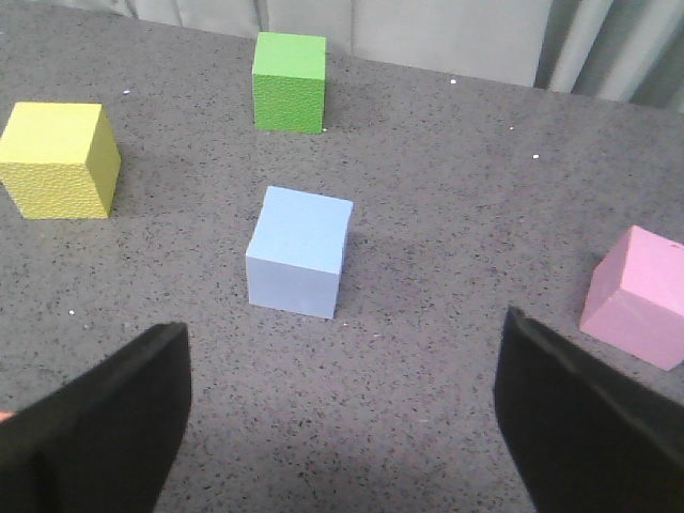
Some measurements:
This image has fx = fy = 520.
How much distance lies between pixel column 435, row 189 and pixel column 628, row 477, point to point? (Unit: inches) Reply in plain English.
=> Pixel column 628, row 477 lies at a distance from pixel column 435, row 189 of about 15.5 inches.
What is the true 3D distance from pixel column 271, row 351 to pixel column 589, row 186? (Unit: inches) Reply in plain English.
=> Measured in 3D, the distance from pixel column 271, row 351 to pixel column 589, row 186 is 12.5 inches.
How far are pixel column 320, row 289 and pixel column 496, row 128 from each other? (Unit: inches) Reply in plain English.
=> The distance of pixel column 320, row 289 from pixel column 496, row 128 is about 10.9 inches.
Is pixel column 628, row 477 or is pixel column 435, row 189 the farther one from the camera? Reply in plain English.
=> For pixel column 628, row 477 versus pixel column 435, row 189, the deeper object is pixel column 435, row 189.
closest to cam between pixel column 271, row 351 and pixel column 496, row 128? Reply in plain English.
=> Depth-wise, of pixel column 271, row 351 and pixel column 496, row 128, the nearer is pixel column 271, row 351.
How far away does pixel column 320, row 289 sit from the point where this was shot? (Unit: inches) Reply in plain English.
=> The z-distance from the camera to pixel column 320, row 289 is 13.3 inches.
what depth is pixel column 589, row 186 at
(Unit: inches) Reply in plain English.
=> The camera is separated from pixel column 589, row 186 by 18.6 inches.
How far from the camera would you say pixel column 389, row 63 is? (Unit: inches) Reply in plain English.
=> The camera sees pixel column 389, row 63 at a depth of 22.3 inches.
